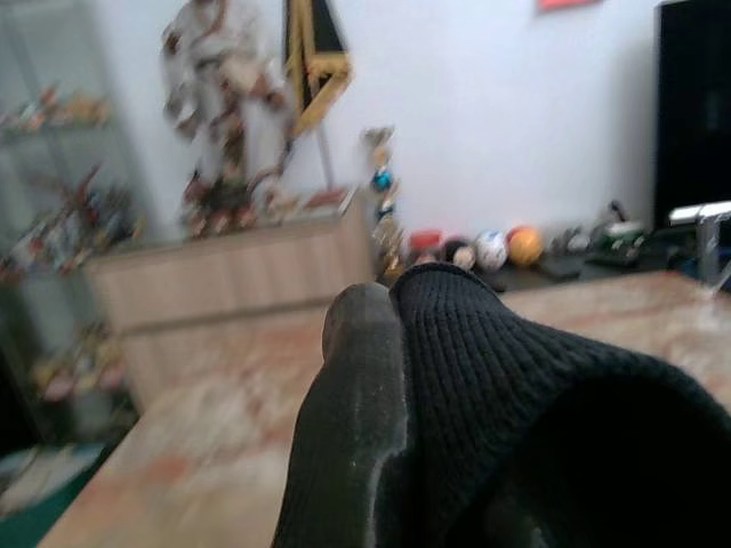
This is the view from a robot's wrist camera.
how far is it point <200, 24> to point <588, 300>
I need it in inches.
About 39.9 in.
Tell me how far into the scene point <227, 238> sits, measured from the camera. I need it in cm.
About 91.2 cm.
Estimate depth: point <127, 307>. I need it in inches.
About 38.2 in.
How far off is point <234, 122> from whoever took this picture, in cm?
About 111.3 cm.
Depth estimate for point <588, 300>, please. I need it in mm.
About 719 mm.
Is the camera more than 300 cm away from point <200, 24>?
Nope.
